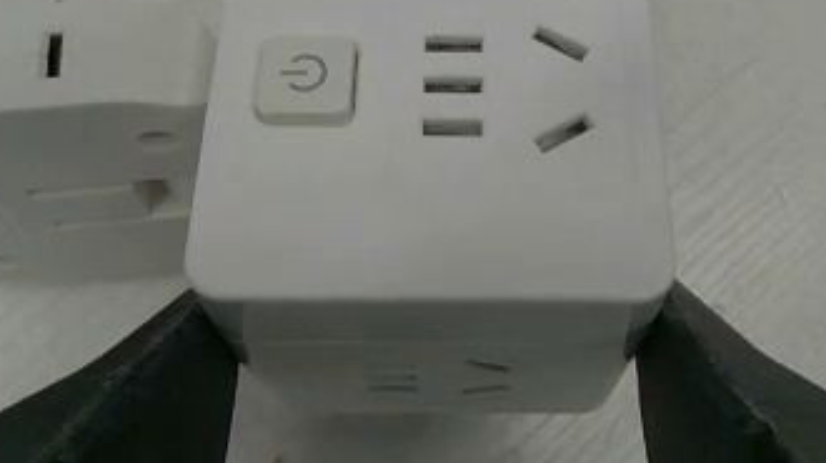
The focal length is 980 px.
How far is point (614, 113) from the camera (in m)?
0.126
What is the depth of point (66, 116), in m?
0.131
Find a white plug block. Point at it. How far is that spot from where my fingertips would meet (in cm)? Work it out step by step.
Where the fingertips would meet: at (445, 292), depth ≈ 14.8 cm
White plug block: at (446, 241), depth ≈ 11.6 cm
Ahead = object depth − fingertip depth = 11.6 − 14.8 = -3.2 cm
Right of the fingertips ≈ 0.2 cm
Down from the fingertips ≈ -1.1 cm
Distance = √(ahead² + right² + down²) = √((-3.2)² + 0.2² + (-1.1)²) = 3.4 cm
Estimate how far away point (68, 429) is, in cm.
9.1
